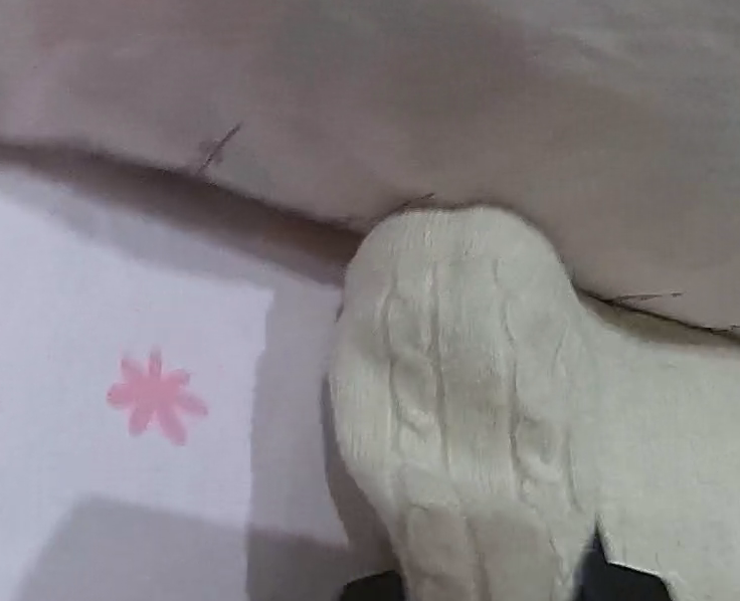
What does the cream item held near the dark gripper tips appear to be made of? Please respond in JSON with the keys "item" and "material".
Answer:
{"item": "cream item near the gripper tips", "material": "knitted fabric"}
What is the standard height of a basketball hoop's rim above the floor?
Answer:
10 feet (about 3.05 metres)
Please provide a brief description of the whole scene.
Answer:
A cream textile with a raised cable pattern extends upward from between two dark gripper tips at the bottom of the view. A plain greyish-beige expanse fills the upper part, and a white area with a pink, petalled mark lies to the left. Soft shadows fall across the white area.
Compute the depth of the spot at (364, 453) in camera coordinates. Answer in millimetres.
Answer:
About 106 millimeters
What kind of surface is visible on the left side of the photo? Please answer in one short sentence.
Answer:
It is a pale, white surface that bears a small pink flower-like mark.
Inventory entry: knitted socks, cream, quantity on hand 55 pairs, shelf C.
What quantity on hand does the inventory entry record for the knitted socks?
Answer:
The entry records 55 pairs on hand.
